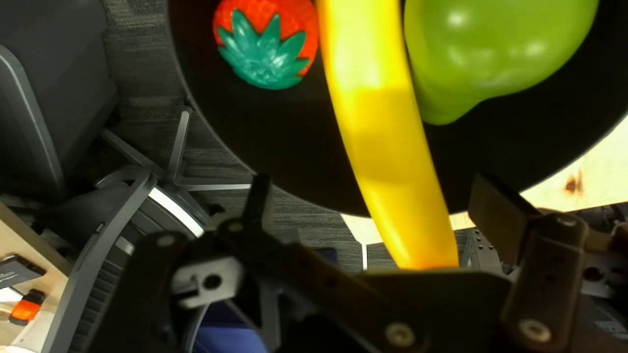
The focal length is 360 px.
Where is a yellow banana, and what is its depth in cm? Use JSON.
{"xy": [363, 45], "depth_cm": 15.0}
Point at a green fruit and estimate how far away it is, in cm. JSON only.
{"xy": [489, 45], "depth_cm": 12.3}
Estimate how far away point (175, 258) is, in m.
0.099
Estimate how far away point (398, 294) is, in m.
0.090
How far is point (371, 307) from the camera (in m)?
0.076
